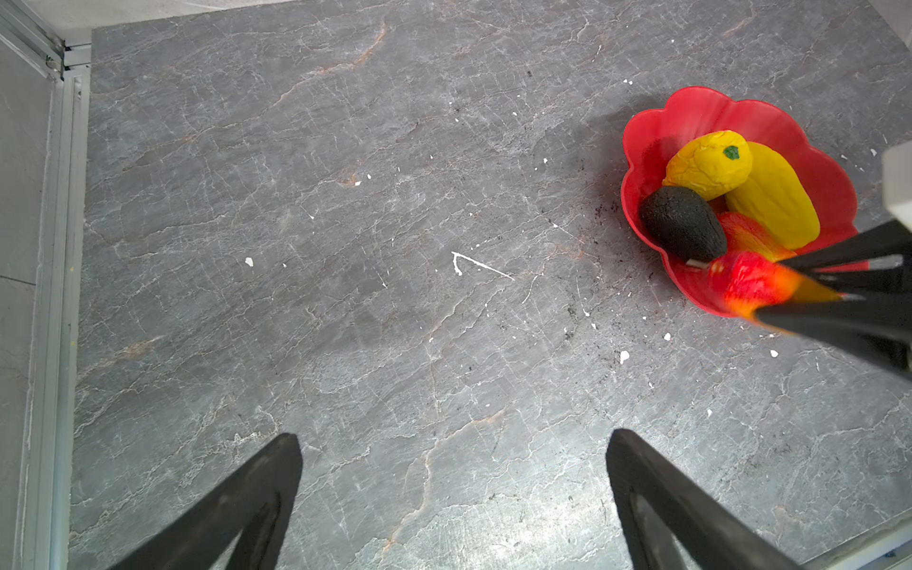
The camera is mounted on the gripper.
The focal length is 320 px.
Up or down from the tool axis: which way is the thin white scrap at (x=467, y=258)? Down.
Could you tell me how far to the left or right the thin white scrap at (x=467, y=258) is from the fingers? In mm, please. 16 millimetres to the right.
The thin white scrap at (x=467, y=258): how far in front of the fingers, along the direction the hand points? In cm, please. ~24.3 centimetres.
